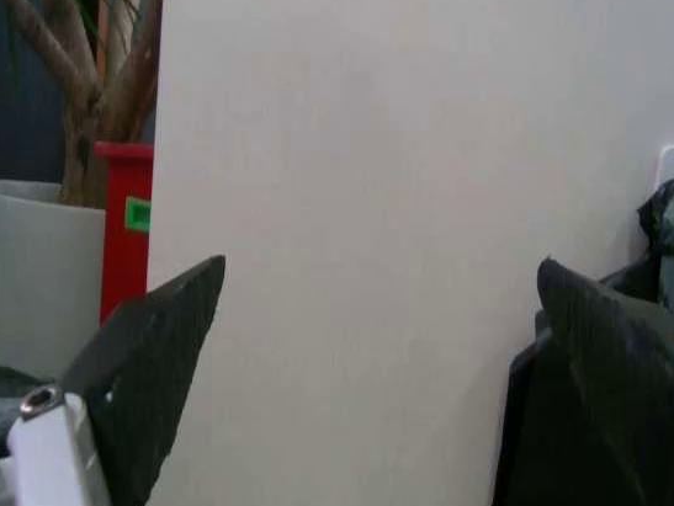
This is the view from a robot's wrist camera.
- Is the spot at pixel (99, 312) or is the spot at pixel (285, 336) the farther one from the camera? Reply in plain English.
- The spot at pixel (99, 312) sits farther back.
- How far back from the lens is the spot at pixel (271, 490)? Reply in plain English.
- Somewhere near 510 millimetres.
- Find the distance between the spot at pixel (354, 133) and the camera. Reply in plain English.
- Roughly 475 millimetres.
